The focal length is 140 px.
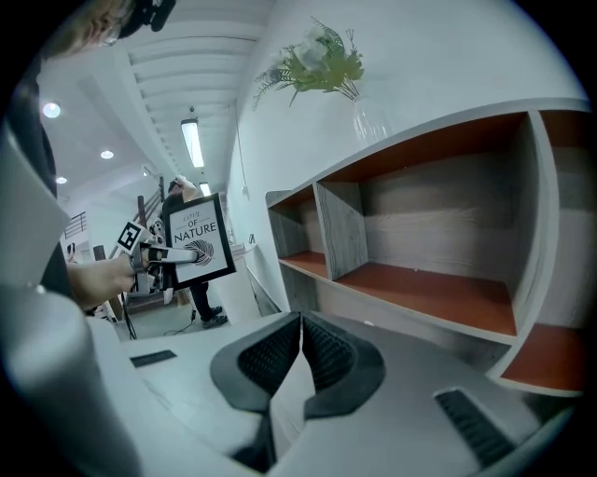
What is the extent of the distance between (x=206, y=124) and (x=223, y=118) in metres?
0.274

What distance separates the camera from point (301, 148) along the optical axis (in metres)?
0.478

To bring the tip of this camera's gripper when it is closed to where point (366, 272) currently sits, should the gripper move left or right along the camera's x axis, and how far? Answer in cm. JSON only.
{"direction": "right", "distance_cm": 15.2}

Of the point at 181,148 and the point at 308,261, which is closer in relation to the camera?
the point at 308,261

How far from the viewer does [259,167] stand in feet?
3.022

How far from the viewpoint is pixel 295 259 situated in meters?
0.505

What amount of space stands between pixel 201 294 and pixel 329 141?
5.323ft

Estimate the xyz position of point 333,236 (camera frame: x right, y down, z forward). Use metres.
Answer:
(0.068, -0.007, 0.281)

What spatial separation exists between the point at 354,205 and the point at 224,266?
323mm

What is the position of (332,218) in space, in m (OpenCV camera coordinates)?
(0.066, -0.043, 0.279)

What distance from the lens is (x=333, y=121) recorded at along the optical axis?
32.5 cm

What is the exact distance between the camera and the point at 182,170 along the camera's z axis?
2430mm

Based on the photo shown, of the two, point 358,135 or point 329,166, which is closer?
point 358,135

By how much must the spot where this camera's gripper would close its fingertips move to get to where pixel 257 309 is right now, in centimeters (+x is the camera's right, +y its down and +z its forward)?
(-39.1, 61.1, 111.8)

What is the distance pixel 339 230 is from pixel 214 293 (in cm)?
247.4

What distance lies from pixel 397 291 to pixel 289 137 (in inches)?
25.62

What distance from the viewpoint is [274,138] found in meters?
0.638

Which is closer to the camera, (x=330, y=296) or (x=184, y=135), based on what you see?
(x=330, y=296)

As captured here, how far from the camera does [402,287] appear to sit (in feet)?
0.656

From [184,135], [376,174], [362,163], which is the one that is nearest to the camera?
[362,163]

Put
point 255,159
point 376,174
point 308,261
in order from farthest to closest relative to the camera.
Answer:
point 255,159
point 308,261
point 376,174

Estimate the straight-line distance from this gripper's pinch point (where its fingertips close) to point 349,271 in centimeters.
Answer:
23.6

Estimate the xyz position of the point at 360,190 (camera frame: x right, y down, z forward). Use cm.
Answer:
(14.7, -12.0, 31.6)

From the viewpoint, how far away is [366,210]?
0.317 m

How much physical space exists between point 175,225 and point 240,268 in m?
0.902

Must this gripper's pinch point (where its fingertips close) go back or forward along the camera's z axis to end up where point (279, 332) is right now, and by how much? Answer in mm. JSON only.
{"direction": "back", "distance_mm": 27}

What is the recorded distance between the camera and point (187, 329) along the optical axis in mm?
1209
